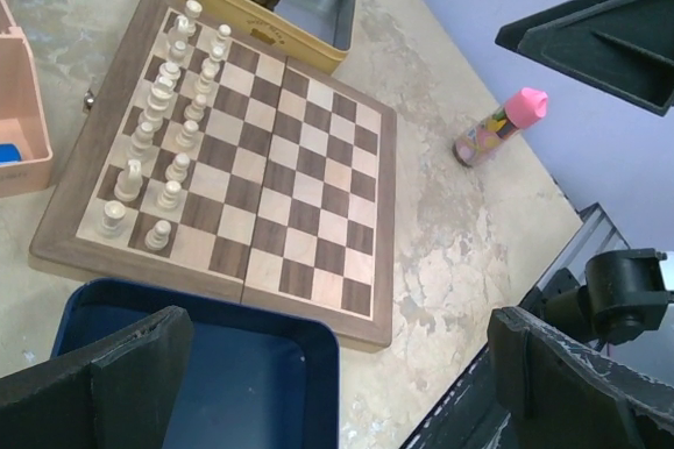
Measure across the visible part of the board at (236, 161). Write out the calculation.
Real size ≈ 28.4 cm
Endpoints: (87, 122), (393, 202)
Apparent size = √((393 - 87)² + (202 - 122)²) = 316 px
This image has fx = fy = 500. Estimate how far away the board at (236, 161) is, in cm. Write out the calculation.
Depth = focal length × real size / apparent size = 500 × 28.4 / 316 = 44.9 cm
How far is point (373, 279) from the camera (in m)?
0.467
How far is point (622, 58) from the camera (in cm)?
25.3
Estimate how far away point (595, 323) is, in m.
0.527
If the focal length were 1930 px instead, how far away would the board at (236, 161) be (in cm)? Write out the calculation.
Depth = focal length × real size / apparent size = 1930 × 28.4 / 316 = 173.5 cm
